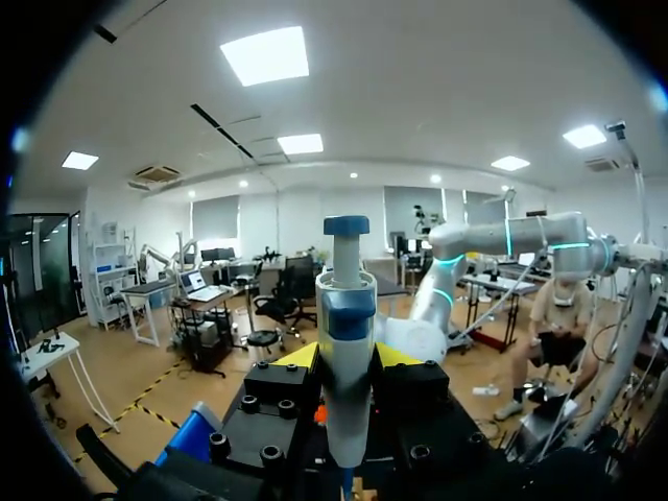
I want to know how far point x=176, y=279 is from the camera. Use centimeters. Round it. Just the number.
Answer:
212
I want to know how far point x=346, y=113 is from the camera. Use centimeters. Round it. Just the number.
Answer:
207
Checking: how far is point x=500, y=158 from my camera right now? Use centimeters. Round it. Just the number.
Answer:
289
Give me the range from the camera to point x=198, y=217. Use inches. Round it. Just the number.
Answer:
199
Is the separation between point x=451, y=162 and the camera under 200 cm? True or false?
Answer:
false
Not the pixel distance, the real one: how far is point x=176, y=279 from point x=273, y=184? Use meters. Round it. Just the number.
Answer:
3.15
